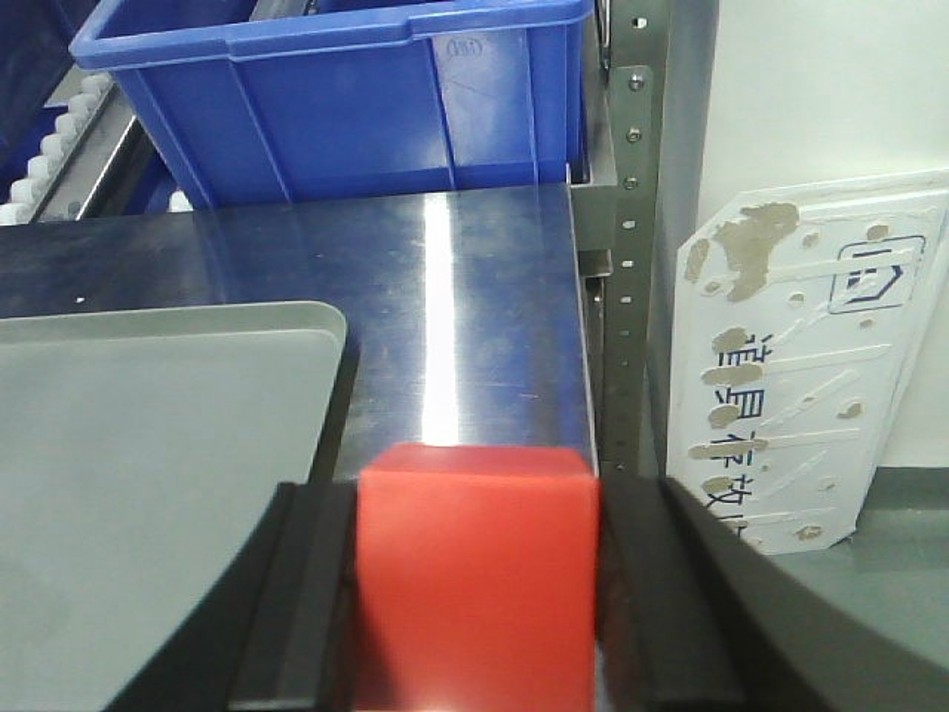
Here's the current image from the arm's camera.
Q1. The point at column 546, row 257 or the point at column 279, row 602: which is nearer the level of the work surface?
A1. the point at column 546, row 257

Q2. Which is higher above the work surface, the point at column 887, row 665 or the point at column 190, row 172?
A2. the point at column 887, row 665

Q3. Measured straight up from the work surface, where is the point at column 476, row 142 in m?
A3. around 0.036 m

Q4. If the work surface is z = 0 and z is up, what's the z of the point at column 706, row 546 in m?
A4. around 0.215 m

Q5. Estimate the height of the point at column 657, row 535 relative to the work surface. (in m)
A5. around 0.208 m

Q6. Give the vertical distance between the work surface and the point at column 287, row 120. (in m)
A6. around 0.070 m

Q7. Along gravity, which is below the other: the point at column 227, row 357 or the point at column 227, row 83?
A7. the point at column 227, row 357

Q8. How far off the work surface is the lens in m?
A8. around 0.295 m

